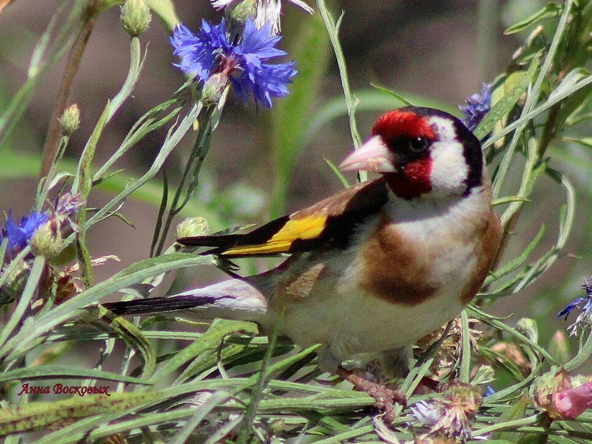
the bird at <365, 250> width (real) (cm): 5.2
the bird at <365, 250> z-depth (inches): 13.4
